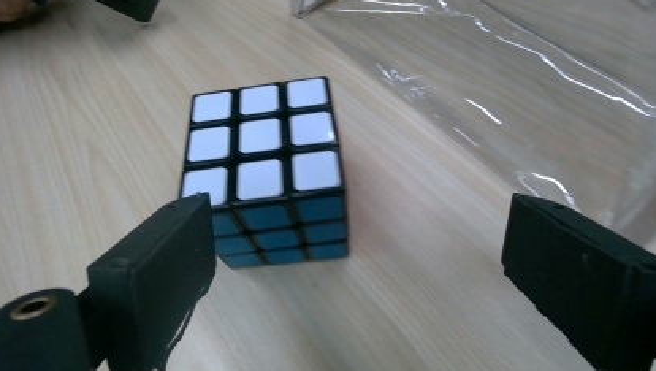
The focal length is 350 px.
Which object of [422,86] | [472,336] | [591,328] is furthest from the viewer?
[422,86]

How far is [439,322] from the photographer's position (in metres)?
0.140

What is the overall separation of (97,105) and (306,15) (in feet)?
0.519

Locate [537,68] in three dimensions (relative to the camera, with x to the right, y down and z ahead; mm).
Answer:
(129, -72, 211)

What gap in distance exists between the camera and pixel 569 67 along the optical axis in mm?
209

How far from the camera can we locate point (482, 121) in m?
0.193

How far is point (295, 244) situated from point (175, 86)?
0.507ft

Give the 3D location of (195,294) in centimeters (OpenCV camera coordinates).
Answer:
(-3.1, 2.5, 8.0)

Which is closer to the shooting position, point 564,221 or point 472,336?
point 564,221

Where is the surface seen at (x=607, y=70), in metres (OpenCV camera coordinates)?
(0.168, -0.069, 0.206)

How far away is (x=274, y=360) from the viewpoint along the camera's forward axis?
0.449 feet

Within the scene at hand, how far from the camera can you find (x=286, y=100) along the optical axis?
0.434 ft

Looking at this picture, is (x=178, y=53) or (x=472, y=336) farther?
(x=178, y=53)

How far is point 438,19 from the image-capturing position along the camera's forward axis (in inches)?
9.56

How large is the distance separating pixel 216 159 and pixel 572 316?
10.9cm

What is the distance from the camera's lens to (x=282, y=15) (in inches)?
10.27

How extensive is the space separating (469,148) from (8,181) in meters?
0.258

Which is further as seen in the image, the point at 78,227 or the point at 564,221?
the point at 78,227

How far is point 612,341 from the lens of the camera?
6.3 cm

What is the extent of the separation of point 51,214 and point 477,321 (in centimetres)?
21.5

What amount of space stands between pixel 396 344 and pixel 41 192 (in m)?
0.202

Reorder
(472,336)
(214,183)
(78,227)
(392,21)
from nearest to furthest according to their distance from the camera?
(214,183)
(472,336)
(78,227)
(392,21)

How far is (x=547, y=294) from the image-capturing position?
0.079 metres
